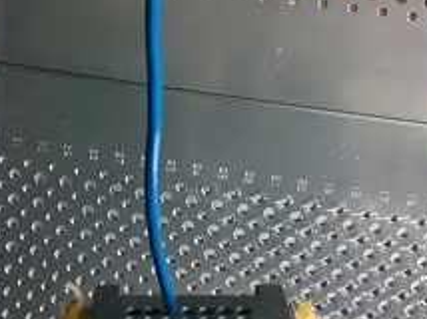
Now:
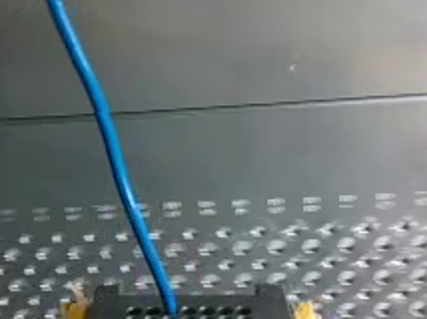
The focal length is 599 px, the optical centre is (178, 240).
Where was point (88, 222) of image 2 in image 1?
[79, 159]
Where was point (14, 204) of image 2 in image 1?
[25, 134]
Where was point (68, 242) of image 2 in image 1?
[60, 171]
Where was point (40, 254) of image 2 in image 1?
[36, 177]
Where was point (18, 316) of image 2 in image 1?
[10, 222]
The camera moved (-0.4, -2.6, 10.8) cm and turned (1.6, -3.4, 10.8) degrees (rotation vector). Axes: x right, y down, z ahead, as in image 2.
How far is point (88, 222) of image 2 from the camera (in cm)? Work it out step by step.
In image 1: (79, 159)
Lens distortion: small
Corrected for the turn = (79, 159) rotated by (-1.6, 3.4, -10.8) degrees = (104, 193)
Disparity in y = 193 - 222 = -29 px
Pixels from centre = 193 - 240 = -47 px
Depth = (focal length · move down - pixels from centre · move ahead) / disparity = (599 · (-2.6) - (-47) · 10.8) / (-29) = (-1557.4 - (-507.6)) / (-29) = -1049.8 / (-29) = 36.2 cm
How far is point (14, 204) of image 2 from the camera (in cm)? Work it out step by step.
In image 1: (25, 134)
Lens distortion: small
Corrected for the turn = (25, 134) rotated by (-1.6, 3.4, -10.8) degrees = (47, 179)
Disparity in x = 47 - 14 = 33 px
Pixels from centre = 47 - 178 = -131 px
Depth = (focal length · move right - pixels from centre · move ahead) / disparity = (599 · (-0.4) - (-131) · 10.8) / 33 = (-239.6 - (-1414.8)) / 33 = 1175.2 / 33 = 35.6 cm
